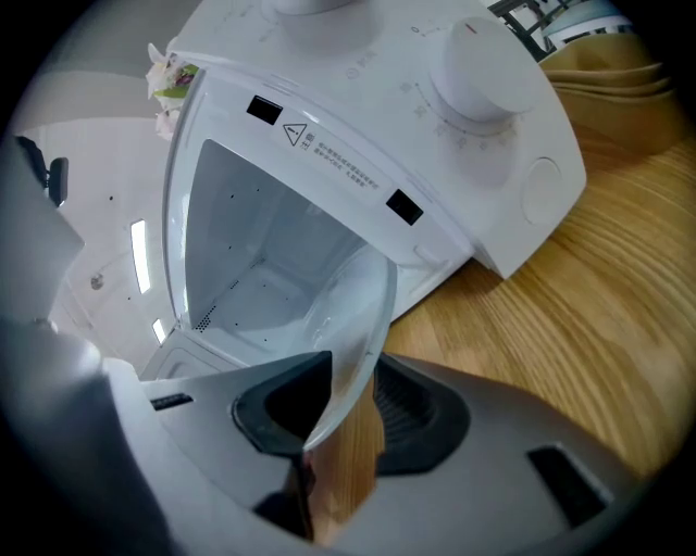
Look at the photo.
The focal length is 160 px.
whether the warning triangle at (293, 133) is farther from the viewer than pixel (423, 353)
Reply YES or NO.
NO.
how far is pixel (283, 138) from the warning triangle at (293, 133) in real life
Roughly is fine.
Approximately 6 millimeters.
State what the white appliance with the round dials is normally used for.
It is used for heating or cooking food.
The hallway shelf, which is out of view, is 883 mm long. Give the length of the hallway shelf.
883 mm
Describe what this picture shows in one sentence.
A two-jawed gripper holds the rim of a pale, curved dish at the opening of a white microwave standing on a wood-grain surface.
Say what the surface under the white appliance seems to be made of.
Wood, or a wood-look material
